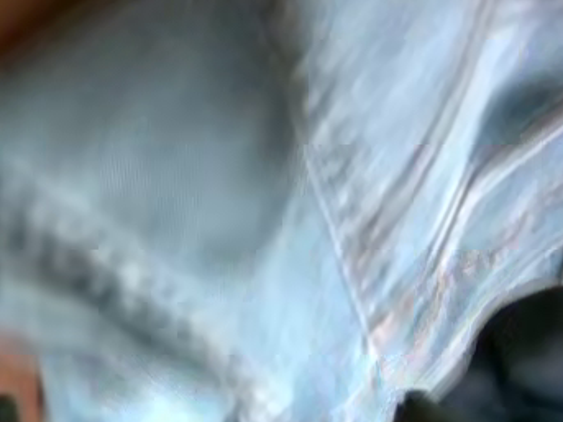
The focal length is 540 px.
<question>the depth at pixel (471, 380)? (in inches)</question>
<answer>The distance from the camera to pixel (471, 380) is 20.4 in.</answer>
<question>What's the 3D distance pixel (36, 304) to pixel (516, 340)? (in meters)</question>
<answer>As the crow flies, pixel (36, 304) to pixel (516, 340) is 0.490 m.</answer>
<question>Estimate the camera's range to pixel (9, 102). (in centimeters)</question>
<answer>The distance between the lens and pixel (9, 102) is 10.8 cm.</answer>
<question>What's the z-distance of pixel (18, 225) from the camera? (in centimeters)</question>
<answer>From the lens, pixel (18, 225) is about 12.1 cm away.</answer>
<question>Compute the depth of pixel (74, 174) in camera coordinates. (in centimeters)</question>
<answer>From where the picture was taken, pixel (74, 174) is about 12.5 cm away.</answer>
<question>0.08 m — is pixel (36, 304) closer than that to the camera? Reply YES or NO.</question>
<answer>NO</answer>
